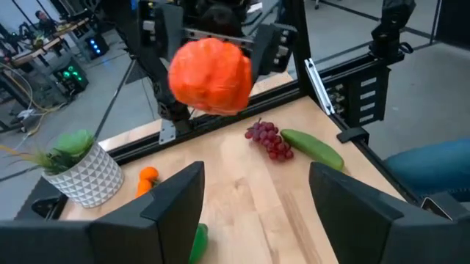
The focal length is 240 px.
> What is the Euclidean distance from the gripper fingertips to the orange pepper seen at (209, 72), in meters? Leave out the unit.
0.114
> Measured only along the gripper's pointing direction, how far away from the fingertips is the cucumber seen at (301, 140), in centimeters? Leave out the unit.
37.4
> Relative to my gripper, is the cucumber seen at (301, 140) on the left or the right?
right
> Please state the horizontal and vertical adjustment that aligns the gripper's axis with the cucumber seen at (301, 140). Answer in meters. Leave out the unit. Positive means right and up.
(0.126, -0.129)
